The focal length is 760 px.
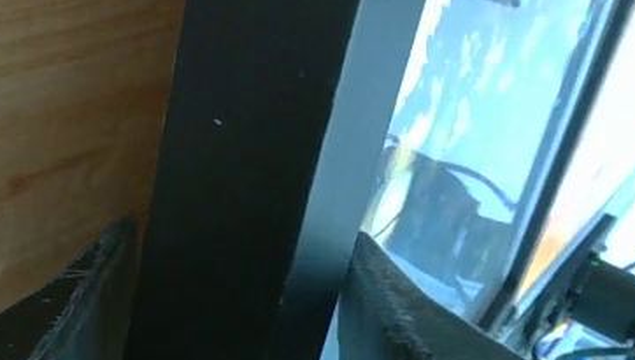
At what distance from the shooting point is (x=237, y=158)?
101 mm

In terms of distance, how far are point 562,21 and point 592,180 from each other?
320 mm

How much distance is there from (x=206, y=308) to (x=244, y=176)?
0.82 inches

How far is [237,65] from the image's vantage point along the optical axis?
0.321 feet

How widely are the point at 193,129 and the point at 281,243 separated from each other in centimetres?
1.9

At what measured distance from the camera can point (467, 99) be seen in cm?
25.4

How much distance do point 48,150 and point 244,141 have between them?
42mm

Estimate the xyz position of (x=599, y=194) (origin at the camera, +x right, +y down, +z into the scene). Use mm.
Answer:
(239, 11, 677)

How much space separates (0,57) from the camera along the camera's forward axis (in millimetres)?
107

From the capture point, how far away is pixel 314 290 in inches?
4.50

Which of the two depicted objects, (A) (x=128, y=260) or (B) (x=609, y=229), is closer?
(A) (x=128, y=260)

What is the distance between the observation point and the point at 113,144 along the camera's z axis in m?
0.136

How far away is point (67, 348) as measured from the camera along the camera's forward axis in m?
0.087

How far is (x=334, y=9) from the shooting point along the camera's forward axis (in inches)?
3.64

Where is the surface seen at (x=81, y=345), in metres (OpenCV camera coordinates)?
(-0.031, 0.021, 0.096)

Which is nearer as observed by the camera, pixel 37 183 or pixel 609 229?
pixel 37 183

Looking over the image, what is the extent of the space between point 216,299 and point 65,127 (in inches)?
1.64

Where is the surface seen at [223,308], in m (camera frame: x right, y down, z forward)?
(-0.013, 0.018, 0.107)

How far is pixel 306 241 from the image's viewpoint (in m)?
0.105
